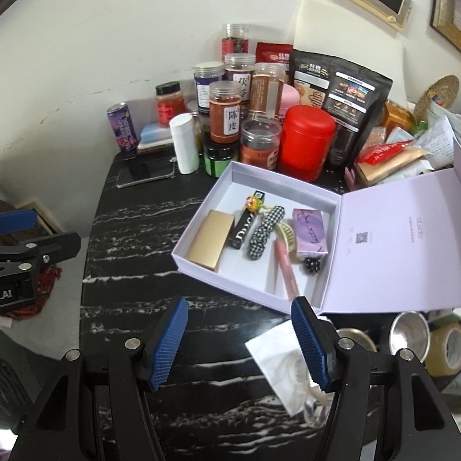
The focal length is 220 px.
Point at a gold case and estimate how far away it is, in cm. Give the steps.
Pixel: (210, 239)
Edge pixels: (197, 232), (224, 243)
Size in the image = sqrt((224 - 197)**2 + (243 - 232)**2) = 29 px
Actual size ~ 4.6 cm
Distance from the camera = focal length * actual size / size in the image = 220 * 4.6 / 29 = 34.9 cm
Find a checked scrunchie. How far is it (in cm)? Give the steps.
Pixel: (265, 232)
Edge pixels: (249, 258), (279, 205)
Size in the image = sqrt((279 - 249)**2 + (258 - 205)**2) = 61 px
Actual size ~ 10.0 cm
Distance from the camera = focal length * actual size / size in the image = 220 * 10.0 / 61 = 36.1 cm
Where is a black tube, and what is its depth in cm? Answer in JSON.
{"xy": [242, 231], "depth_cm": 35.2}
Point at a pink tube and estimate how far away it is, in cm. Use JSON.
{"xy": [287, 270], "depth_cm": 29.7}
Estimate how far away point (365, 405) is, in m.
0.04
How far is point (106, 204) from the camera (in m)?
0.42
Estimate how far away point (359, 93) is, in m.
0.31
